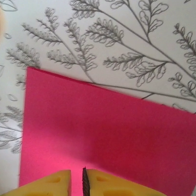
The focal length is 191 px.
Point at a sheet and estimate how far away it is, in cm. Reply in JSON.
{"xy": [113, 129], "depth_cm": 9.3}
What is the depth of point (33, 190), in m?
0.070
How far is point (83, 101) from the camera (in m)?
0.097
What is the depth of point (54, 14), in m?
0.093
